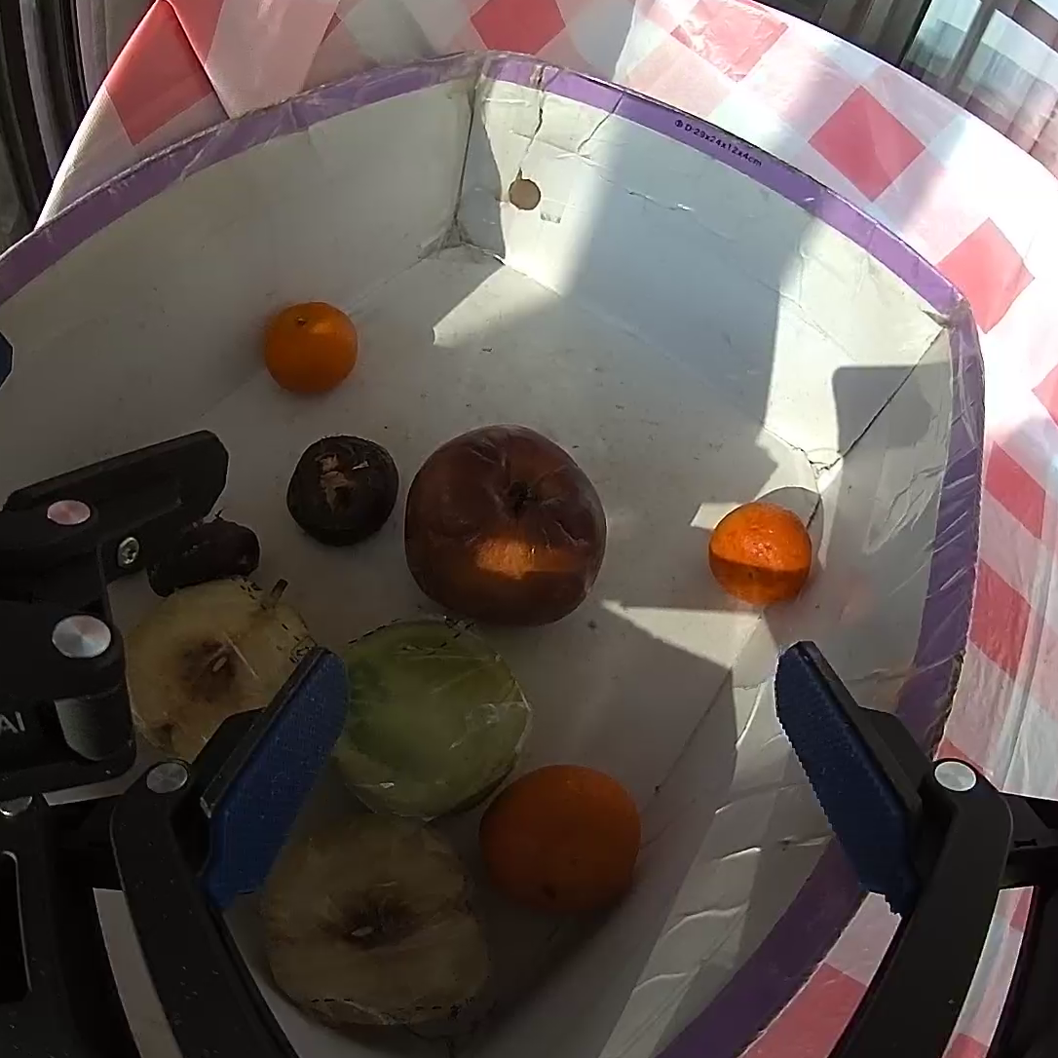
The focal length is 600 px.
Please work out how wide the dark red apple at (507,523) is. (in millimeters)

61 millimeters

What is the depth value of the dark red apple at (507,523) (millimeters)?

170 millimeters

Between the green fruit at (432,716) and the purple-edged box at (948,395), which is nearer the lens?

The green fruit

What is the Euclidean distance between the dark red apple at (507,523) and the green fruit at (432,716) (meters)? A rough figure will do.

0.06 meters

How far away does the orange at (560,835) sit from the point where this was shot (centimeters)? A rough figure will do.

14 centimeters

